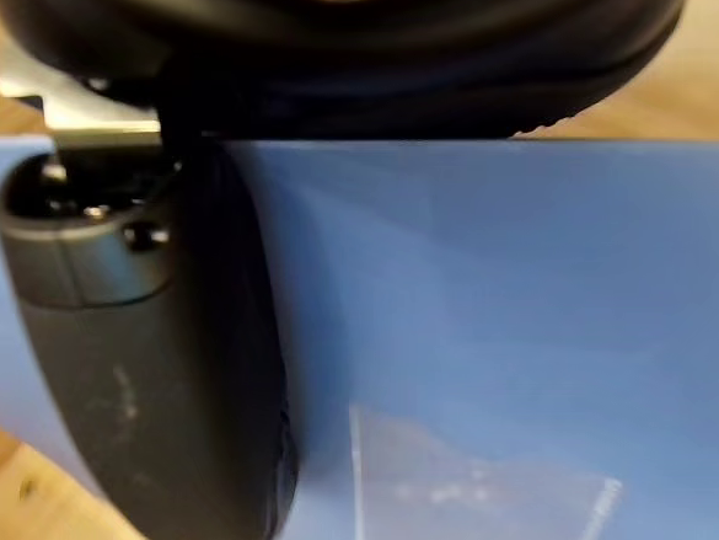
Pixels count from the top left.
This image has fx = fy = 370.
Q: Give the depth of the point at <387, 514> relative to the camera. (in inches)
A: Depth: 4.9 inches.
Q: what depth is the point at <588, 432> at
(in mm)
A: Estimated at 92 millimeters.
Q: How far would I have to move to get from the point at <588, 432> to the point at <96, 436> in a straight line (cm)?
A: roughly 10.6 centimeters
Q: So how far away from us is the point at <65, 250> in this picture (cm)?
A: It's about 4.7 centimeters away.
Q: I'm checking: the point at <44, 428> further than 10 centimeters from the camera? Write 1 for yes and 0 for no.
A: 1
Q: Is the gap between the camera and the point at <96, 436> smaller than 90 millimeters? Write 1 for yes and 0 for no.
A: 1
